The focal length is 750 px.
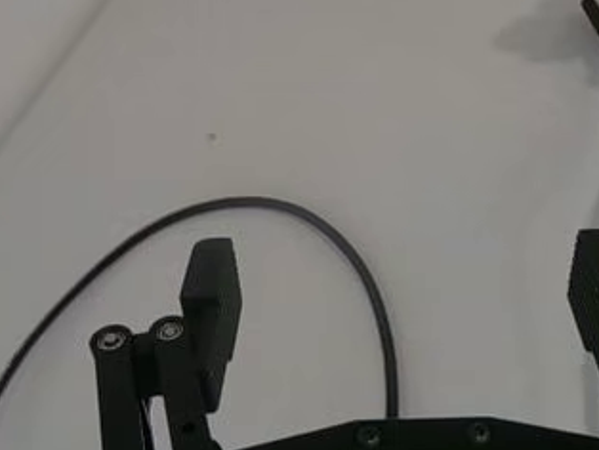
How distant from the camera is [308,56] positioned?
1.439 ft

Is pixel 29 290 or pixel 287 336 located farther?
pixel 29 290

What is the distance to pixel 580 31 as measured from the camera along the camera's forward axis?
1.174 feet

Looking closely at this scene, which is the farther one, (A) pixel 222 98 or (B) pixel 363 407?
(A) pixel 222 98

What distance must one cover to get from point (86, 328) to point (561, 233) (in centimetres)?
25.2

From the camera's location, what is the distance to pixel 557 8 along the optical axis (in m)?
0.371

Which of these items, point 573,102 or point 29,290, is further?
point 29,290

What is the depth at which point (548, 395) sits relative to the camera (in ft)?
0.924

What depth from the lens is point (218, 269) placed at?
167 millimetres

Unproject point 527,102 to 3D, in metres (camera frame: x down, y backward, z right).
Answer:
(-0.059, -0.352, 0.110)

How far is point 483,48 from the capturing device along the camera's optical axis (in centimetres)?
38.0

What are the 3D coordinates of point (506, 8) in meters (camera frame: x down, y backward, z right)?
(-0.115, -0.387, 0.110)

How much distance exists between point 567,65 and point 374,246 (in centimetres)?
12.8

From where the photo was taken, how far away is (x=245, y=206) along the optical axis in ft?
1.324

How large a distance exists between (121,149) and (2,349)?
0.133m

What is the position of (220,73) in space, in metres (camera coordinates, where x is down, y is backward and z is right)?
(-0.093, -0.465, -0.047)

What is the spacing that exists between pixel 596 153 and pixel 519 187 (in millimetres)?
37

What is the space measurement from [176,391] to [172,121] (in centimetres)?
33.3

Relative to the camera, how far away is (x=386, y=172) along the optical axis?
1.210 feet

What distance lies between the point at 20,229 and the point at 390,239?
245mm

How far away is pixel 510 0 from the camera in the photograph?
15.29 inches
